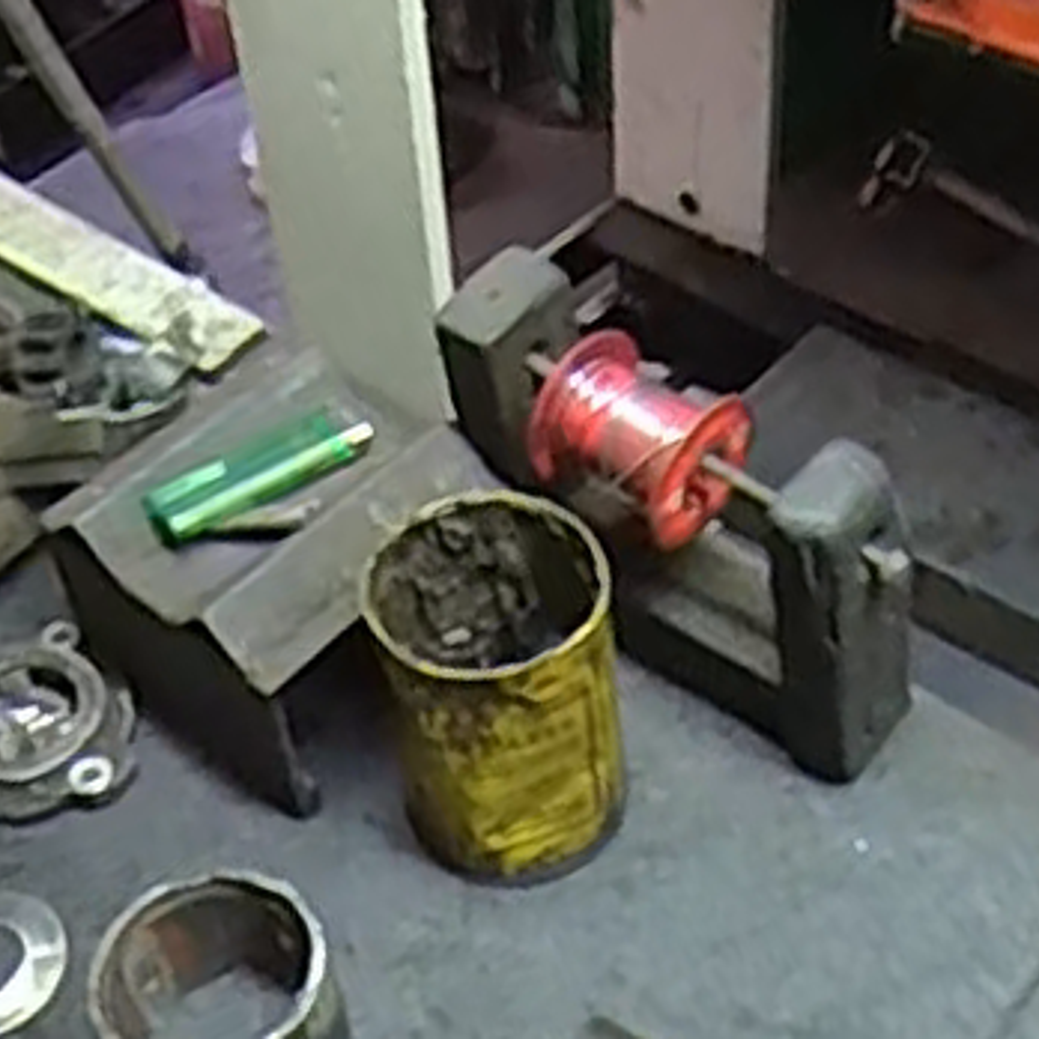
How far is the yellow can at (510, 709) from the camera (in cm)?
58.1
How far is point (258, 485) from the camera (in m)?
0.602
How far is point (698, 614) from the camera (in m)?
0.562
